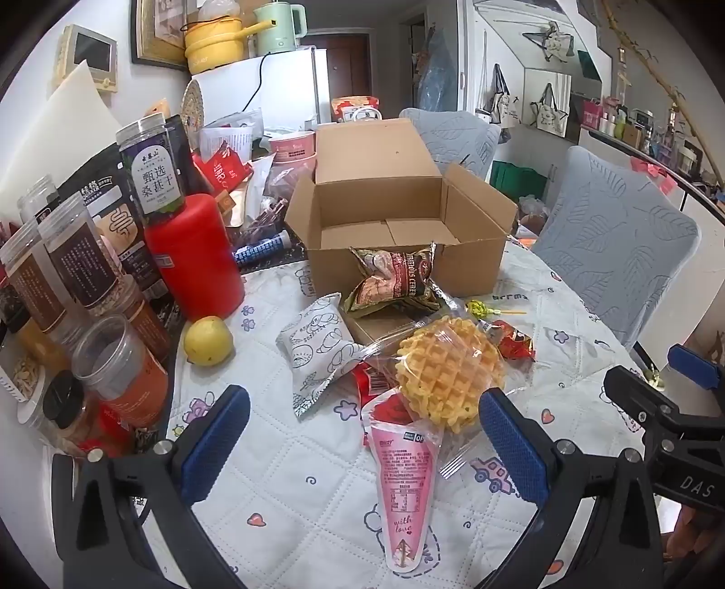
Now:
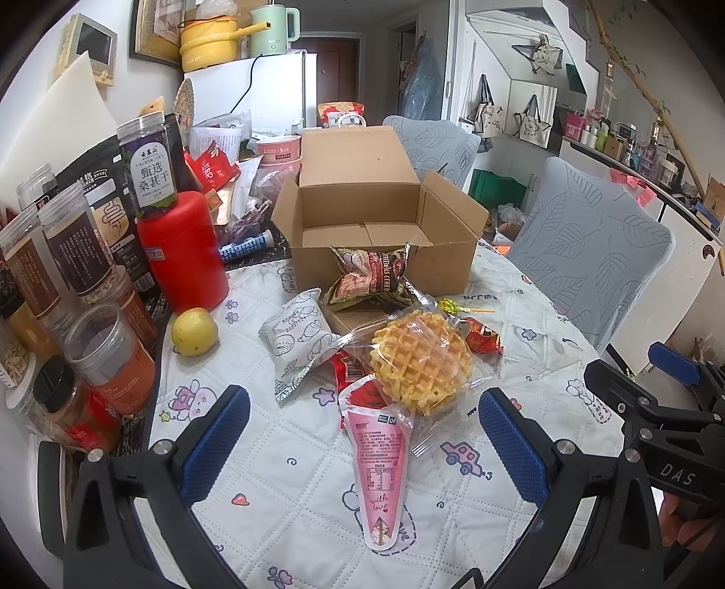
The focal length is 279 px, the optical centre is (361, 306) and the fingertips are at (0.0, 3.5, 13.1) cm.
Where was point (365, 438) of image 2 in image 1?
[390, 457]
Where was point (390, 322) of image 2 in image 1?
[417, 330]
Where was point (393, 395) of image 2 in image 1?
[420, 411]
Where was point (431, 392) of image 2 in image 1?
[461, 409]
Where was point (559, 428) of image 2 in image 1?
[590, 439]
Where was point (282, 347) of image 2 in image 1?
[299, 358]
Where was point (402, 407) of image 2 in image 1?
[430, 423]
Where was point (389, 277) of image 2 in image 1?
[414, 280]
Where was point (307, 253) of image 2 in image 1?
[325, 256]
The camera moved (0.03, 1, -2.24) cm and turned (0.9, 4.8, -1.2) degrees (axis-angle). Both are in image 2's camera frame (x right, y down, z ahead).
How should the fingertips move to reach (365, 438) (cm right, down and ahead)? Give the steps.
Match in image 1: (390, 457)
Lens distortion: too large to triangulate
Depth by eye ~ 21.6 cm
Right of the camera ~ 0.4 cm
Down from the camera ~ 11.0 cm
Offset = (right, down, depth) - fingertips = (0.4, 11.0, 21.6) - (0.0, 3.5, 13.1) = (0.4, 7.5, 8.5) cm
Between the fingers? no
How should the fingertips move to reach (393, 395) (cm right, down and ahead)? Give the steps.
Match in image 1: (420, 411)
Lens distortion: too large to triangulate
Depth by eye ~ 21.2 cm
Right of the camera ~ 2.5 cm
Down from the camera ~ 7.0 cm
Offset = (right, down, depth) - fingertips = (2.5, 7.0, 21.2) - (0.0, 3.5, 13.1) = (2.5, 3.5, 8.1) cm
Between the fingers? no
